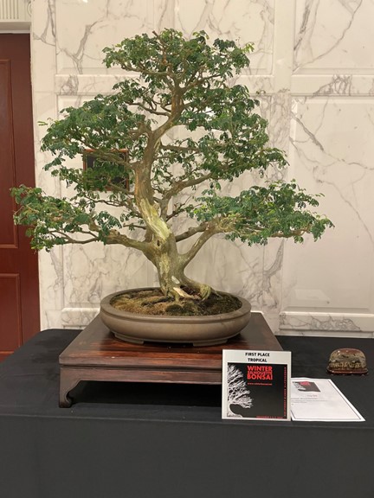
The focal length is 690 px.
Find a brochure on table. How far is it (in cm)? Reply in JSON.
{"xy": [320, 402], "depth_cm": 217.3}
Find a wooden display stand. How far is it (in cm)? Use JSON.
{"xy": [151, 358], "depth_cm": 210.5}
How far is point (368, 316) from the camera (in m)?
2.960
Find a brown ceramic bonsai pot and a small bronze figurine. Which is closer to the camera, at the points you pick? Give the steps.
Brown ceramic bonsai pot: at (174, 325), depth ~ 214.3 cm
Small bronze figurine: at (347, 362), depth ~ 241.8 cm
Depths: 214.3 < 241.8
Closer: brown ceramic bonsai pot
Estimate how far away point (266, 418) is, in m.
2.049
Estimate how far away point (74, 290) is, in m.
2.989
